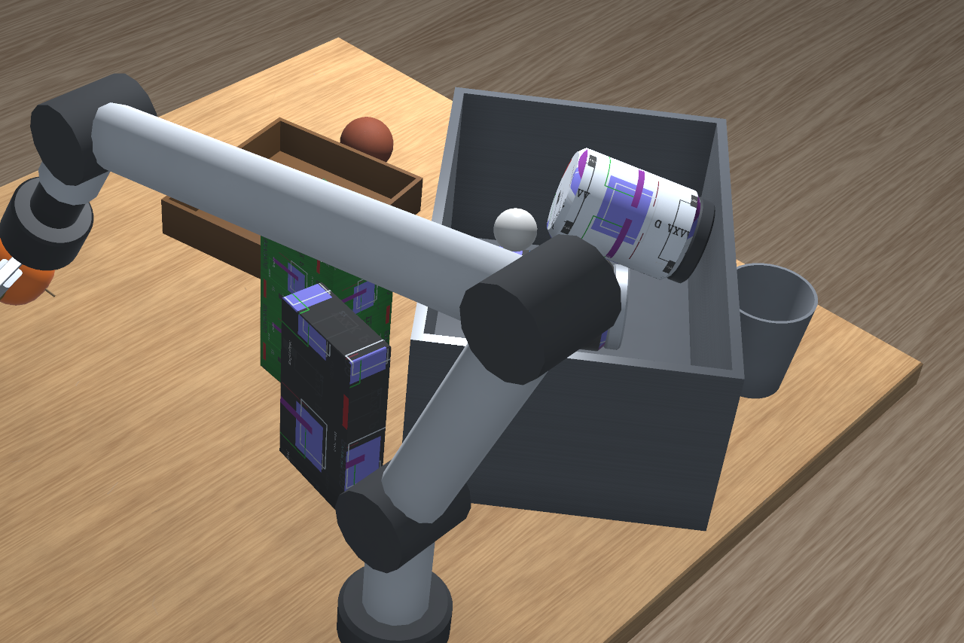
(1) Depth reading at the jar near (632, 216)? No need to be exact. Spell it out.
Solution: One hundred forty-six centimetres
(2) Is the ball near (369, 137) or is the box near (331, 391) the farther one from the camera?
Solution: The ball
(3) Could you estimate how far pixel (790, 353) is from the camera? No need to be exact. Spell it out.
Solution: One hundred forty-eight centimetres
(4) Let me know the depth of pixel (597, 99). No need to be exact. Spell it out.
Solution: Three hundred nineteen centimetres
